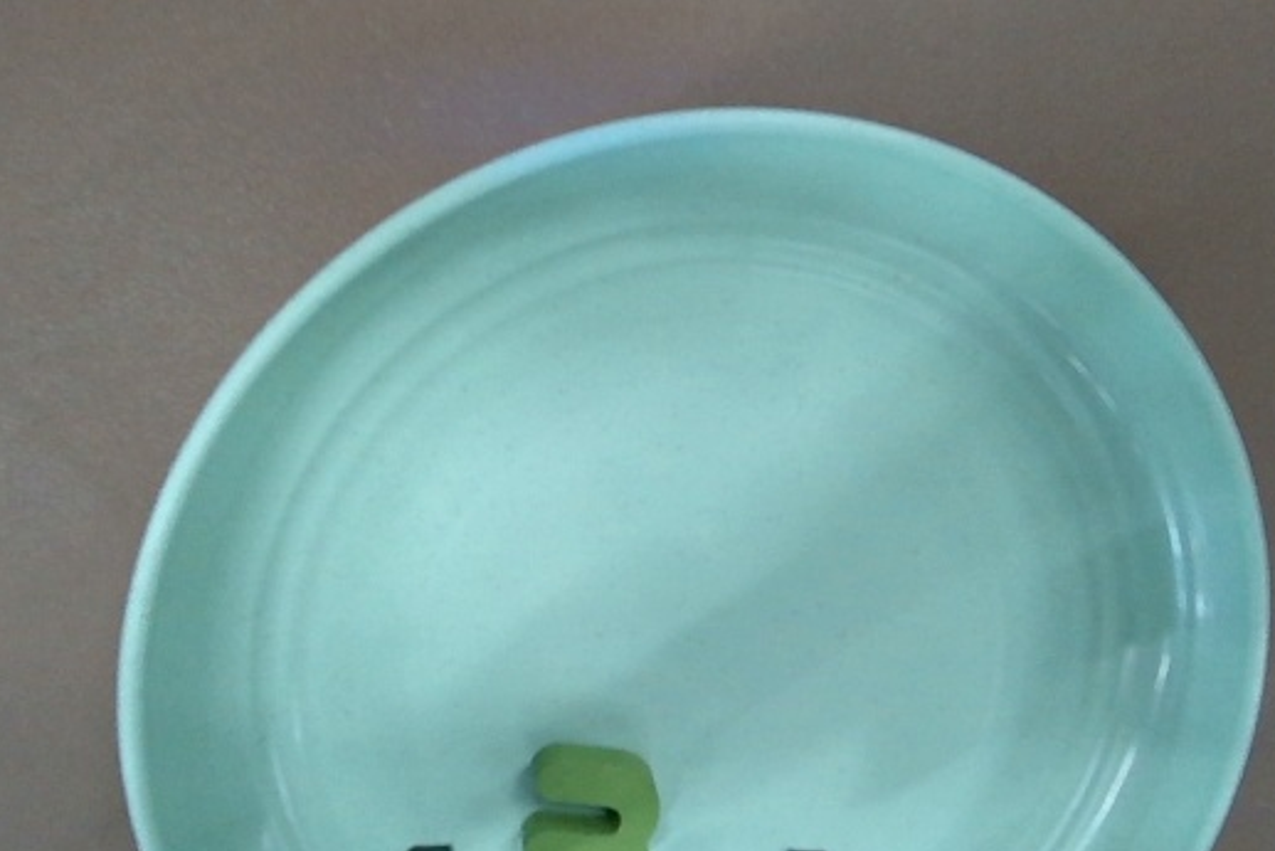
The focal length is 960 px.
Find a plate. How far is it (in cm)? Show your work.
Pixel: (748, 450)
Opposite edges: (138, 840), (1225, 409)
Span in the image = sqrt((1225 - 138)**2 + (840 - 409)**2) = 1169 px
Real span ~ 18.9 cm
Depth = focal length * real span / span in the image = 960 * 18.9 / 1169 = 15.5 cm
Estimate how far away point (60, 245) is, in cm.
14.8
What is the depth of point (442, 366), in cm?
15.5
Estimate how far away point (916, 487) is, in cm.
17.8
